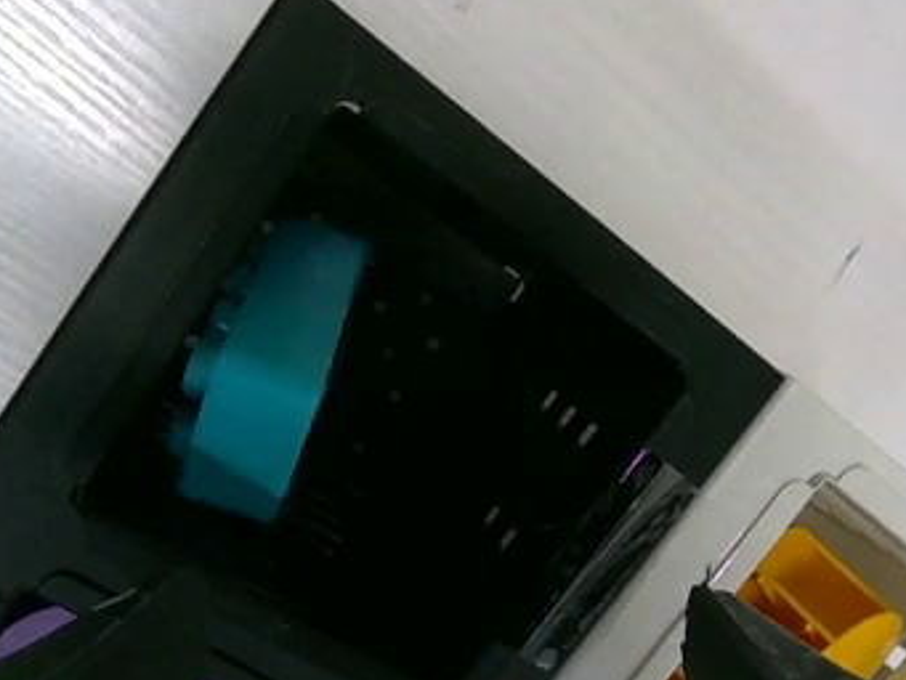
### Need the left-right offset of the black container near column 530, row 407 wrt the fingertips. (in meters) Just the number. Use signs: + is right.
0.014

### What forward distance along the tool axis separates the fingertips from the black container near column 530, row 407 (meters)? Just the number.
0.045

